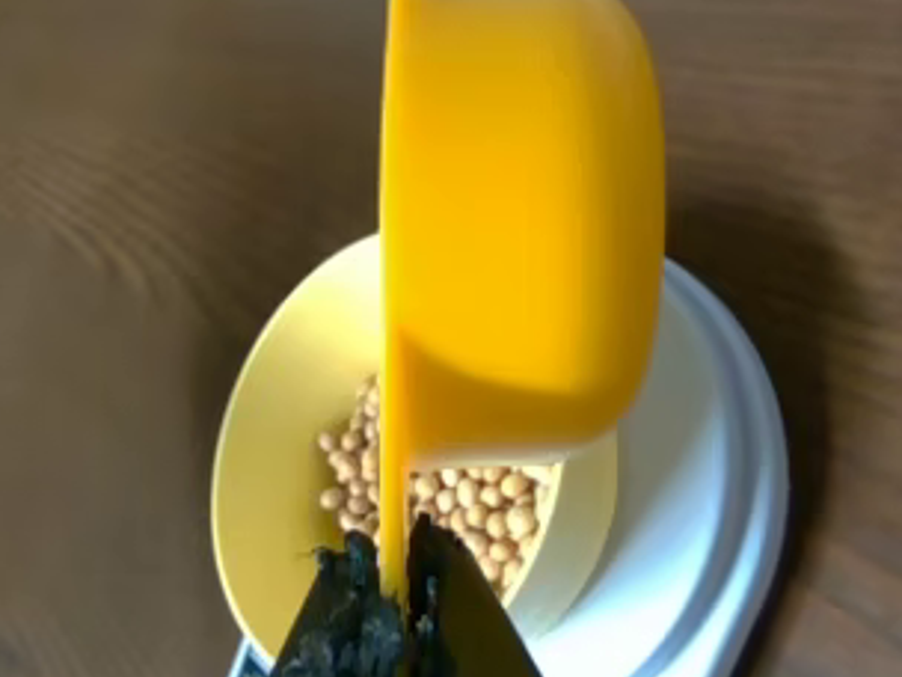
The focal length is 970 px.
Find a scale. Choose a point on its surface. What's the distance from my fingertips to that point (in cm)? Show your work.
Where the fingertips would meet: at (367, 637), depth ~ 9.5 cm
Scale: at (639, 648), depth ~ 22.9 cm
Ahead = object depth - fingertip depth = 22.9 - 9.5 = 13.4 cm
Right of the fingertips ~ 6.5 cm
Down from the fingertips ~ 5.2 cm
Straight-line distance = sqrt(ahead**2 + right**2 + down**2) = sqrt(13.4**2 + 6.5**2 + 5.2**2) = 15.8 cm
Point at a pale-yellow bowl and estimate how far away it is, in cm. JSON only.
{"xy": [315, 348], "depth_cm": 29.1}
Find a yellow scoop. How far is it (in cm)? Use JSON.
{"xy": [520, 135], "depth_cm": 9.8}
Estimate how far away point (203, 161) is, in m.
0.524
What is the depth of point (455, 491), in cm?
26.3
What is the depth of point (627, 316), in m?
0.100
